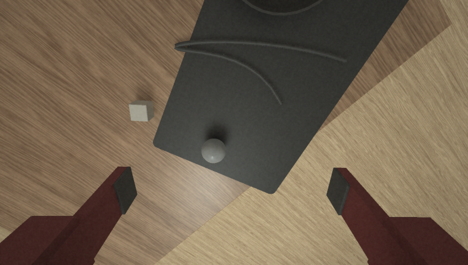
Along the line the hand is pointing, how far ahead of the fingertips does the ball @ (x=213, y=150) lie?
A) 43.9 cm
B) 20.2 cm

B

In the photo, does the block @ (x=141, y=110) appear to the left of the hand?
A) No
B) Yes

B

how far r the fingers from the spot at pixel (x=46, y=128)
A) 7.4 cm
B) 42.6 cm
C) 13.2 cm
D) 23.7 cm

B

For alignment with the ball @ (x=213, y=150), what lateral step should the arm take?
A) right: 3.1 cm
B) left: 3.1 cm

B

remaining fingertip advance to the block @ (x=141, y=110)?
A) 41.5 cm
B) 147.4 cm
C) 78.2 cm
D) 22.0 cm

D

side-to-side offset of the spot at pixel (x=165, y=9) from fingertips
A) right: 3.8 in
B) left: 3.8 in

B

